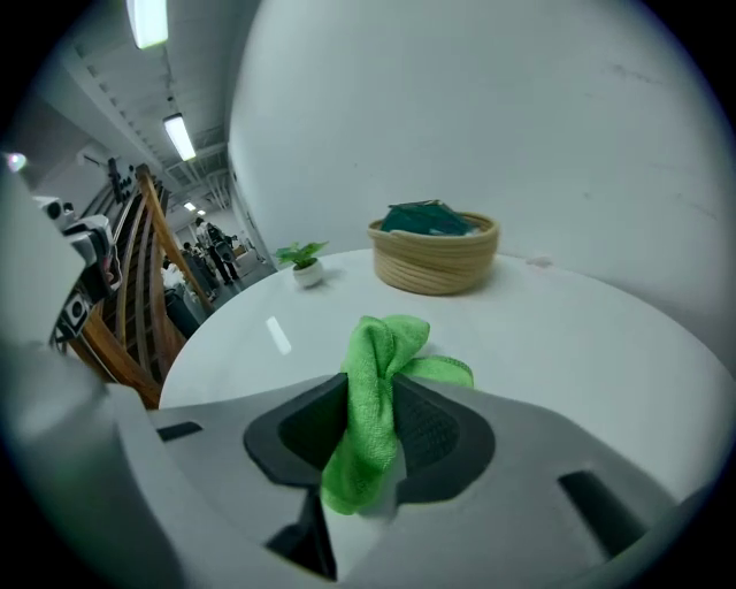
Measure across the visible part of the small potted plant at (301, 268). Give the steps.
Real size ~ 7.4 cm
Opposite edges: (300, 247), (302, 285)
Apparent size = sqrt((302 - 300)**2 + (285 - 247)**2) = 38 px
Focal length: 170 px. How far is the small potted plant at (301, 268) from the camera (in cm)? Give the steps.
Depth = focal length * real size / apparent size = 170 * 7.4 / 38 = 33.1 cm
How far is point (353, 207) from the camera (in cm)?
53.7
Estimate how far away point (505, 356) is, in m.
0.137
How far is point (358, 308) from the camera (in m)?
0.252
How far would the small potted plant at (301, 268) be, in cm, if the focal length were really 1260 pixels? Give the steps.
Depth = focal length * real size / apparent size = 1260 * 7.4 / 38 = 245.4 cm
